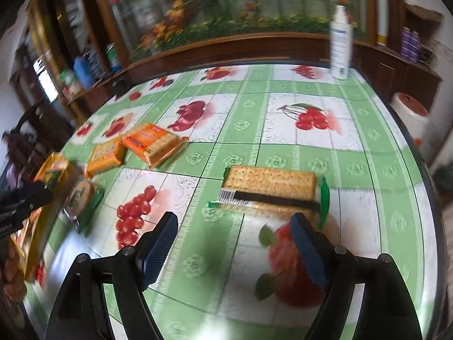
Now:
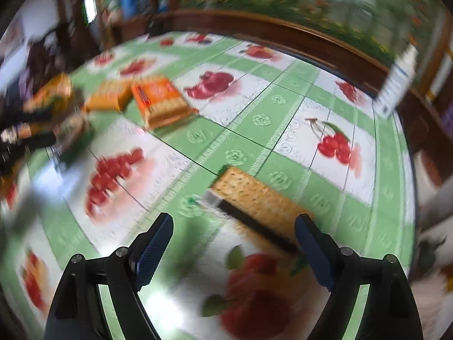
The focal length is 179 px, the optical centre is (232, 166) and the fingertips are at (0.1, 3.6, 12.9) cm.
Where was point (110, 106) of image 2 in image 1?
[109, 163]
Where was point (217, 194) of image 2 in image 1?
[229, 189]
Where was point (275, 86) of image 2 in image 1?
[242, 95]
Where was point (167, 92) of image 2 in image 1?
[155, 133]
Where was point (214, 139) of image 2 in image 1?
[210, 154]
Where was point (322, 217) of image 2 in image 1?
[324, 175]
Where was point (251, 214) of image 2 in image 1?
[263, 192]
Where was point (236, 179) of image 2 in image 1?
[240, 173]
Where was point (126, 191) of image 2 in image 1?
[152, 223]
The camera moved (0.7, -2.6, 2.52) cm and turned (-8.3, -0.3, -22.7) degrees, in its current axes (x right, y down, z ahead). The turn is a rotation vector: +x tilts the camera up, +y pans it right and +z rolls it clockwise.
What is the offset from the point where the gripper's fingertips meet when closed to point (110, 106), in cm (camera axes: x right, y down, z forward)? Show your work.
Match in image 1: (109, 163)
Lens distortion: too large to triangulate
Depth ≈ 20.7 cm
Right of the camera ≈ -18.0 cm
Down from the camera ≈ -8.8 cm
From the fingertips = (right, down, depth) - fingertips = (-18.0, -8.8, 20.7) - (0.1, 3.6, 12.9) = (-18.1, -12.4, 7.8) cm
Between the fingers? no
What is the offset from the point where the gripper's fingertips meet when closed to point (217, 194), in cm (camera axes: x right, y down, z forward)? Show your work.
Match in image 1: (229, 189)
Lens distortion: small
Corrected for the turn = (229, 189) rotated by (8.3, 0.3, 22.7) degrees = (226, 161)
Disparity in y = 161 - 194 = -33 px
Pixels from centre = 161 - 166 = -5 px
Depth = (focal length * move down - pixels from centre * move ahead) / disparity = (179 * (-2.6) - (-5) * 2.52) / (-33) = (-465.4 - (-12.6)) / (-33) = -452.8 / (-33) = 13.7 cm
Right of the camera = (x - centre x) * depth / focal length = (217 - 232) * 13.7 / 179 = -1.1 cm
Down from the camera = (y - centre y) * depth / focal length = (194 - 166) * 13.7 / 179 = 2.1 cm
From the fingertips = (right, down, depth) - fingertips = (-1.1, 2.1, 13.7) - (0.1, 3.6, 12.9) = (-1.2, -1.5, 0.8) cm
Between the fingers? maybe
